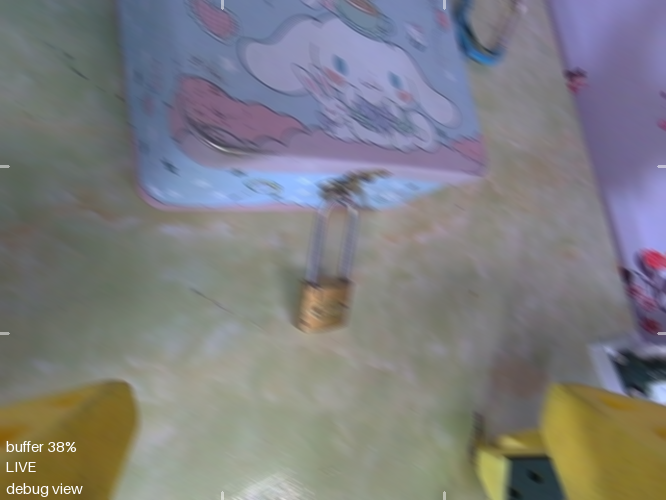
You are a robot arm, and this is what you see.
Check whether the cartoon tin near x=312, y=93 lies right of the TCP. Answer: no
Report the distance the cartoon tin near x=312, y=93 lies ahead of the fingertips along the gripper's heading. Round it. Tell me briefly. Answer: Something like 10 centimeters.
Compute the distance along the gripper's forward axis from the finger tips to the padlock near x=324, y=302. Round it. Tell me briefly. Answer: Around 10 centimeters to go.
